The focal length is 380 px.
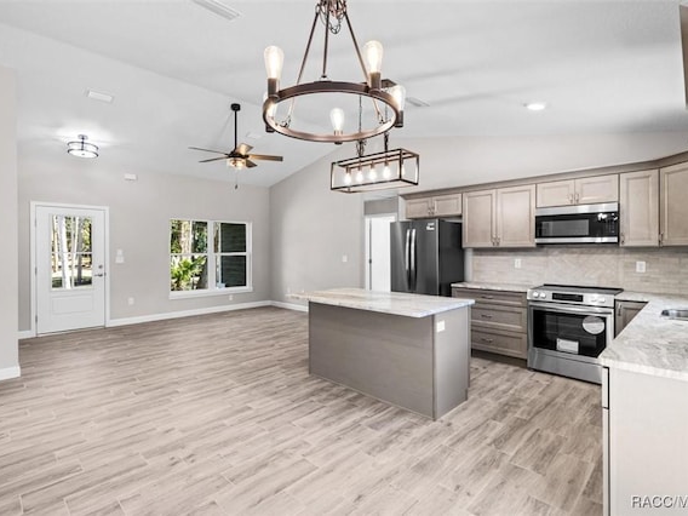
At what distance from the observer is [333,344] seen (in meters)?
3.77

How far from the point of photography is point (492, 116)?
4.31 metres

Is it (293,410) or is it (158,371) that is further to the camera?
(158,371)

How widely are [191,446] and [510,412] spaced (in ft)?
8.12

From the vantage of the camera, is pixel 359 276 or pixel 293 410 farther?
pixel 359 276

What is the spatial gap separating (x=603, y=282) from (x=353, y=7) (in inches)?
153

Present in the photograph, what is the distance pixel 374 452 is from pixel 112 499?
1542 millimetres

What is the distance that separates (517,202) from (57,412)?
16.8 ft

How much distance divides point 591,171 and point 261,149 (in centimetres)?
498

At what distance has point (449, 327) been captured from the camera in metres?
3.18

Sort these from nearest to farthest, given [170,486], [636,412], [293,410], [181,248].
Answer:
[636,412], [170,486], [293,410], [181,248]

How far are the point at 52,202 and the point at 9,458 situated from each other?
4.73 meters

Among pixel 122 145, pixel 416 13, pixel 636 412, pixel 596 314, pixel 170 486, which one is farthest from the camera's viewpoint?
pixel 122 145

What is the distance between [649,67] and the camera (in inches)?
106

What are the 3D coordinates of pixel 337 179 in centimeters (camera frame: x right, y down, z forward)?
(-13, -146, 705)

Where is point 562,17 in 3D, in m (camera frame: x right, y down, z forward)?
(1.30, -1.43, 2.28)

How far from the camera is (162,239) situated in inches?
280

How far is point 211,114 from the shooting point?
529cm

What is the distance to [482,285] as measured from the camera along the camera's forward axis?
479cm

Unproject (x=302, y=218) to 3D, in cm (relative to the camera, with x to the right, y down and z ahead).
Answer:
(-90, -84, 803)

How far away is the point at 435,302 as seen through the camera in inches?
130

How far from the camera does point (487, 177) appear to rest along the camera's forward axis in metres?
5.22

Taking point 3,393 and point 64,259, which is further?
point 64,259
